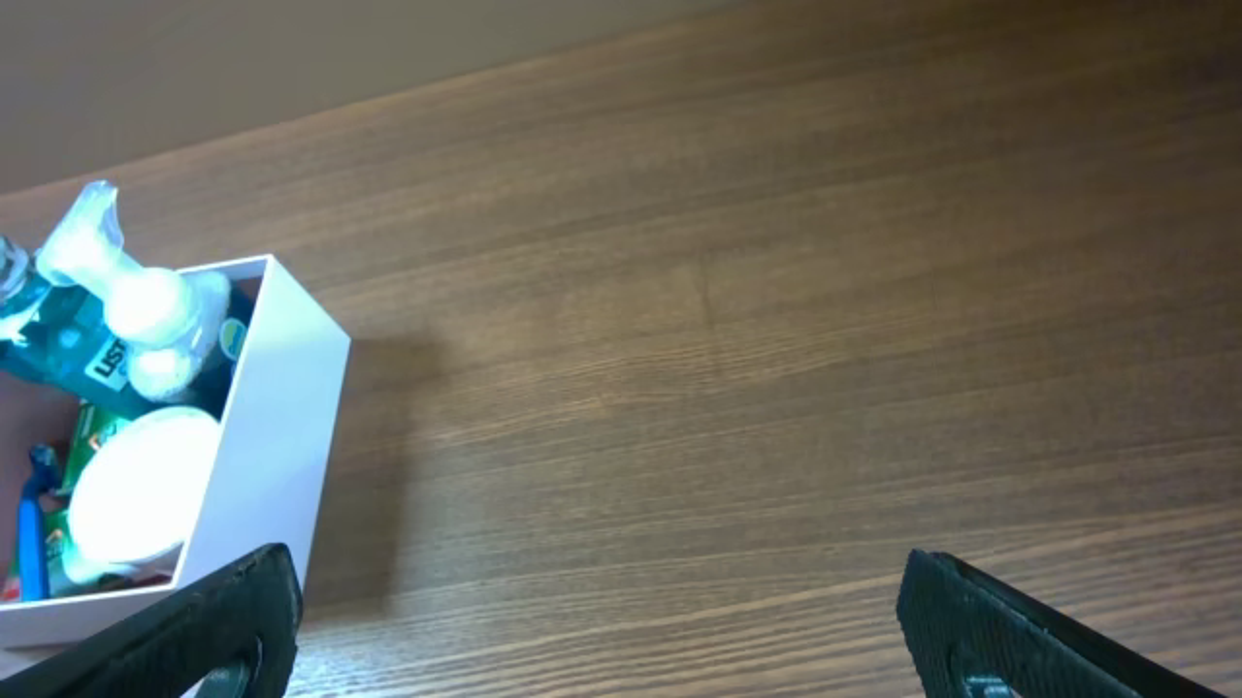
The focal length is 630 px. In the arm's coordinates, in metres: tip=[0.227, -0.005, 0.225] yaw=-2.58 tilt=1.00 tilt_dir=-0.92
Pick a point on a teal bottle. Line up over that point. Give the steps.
Teal bottle: pixel (63, 351)
Going straight down, the gripper lands at: (688, 689)
Offset right in the image ≈ -0.307 m
Offset up in the image ≈ 0.147 m
Image right, in the arm's axes = (cos(yaw), sin(yaw)) = (cos(-2.58), sin(-2.58)) = (-0.846, -0.533)
Image up, in the arm's axes = (-sin(yaw), cos(yaw)) = (0.533, -0.846)
Move = offset right × image right + offset up × image up = -0.307 × (-0.846, -0.533) + 0.147 × (0.533, -0.846) = (0.338, 0.039) m
Target = tip + move = (0.227, -0.005) + (0.338, 0.039) = (0.565, 0.034) m
Length of the move = √(0.338² + 0.039²) = 0.340 m
Lined up before moving (within 0.02 m)? 0.340 ≥ 0.02, so no
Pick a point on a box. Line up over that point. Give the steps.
Box: pixel (261, 501)
Going straight down, the gripper lands at: (688, 689)
Offset right in the image ≈ -0.211 m
Offset up in the image ≈ 0.083 m
Image right, in the arm's axes = (cos(yaw), sin(yaw)) = (cos(-2.58), sin(-2.58)) = (-0.846, -0.533)
Image up, in the arm's axes = (-sin(yaw), cos(yaw)) = (0.533, -0.846)
Move = offset right × image right + offset up × image up = -0.211 × (-0.846, -0.533) + 0.083 × (0.533, -0.846) = (0.223, 0.042) m
Target = tip + move = (0.227, -0.005) + (0.223, 0.042) = (0.450, 0.037) m
Length of the move = √(0.223² + 0.042²) = 0.227 m
Lined up before moving (within 0.02 m)? 0.227 ≥ 0.02, so no
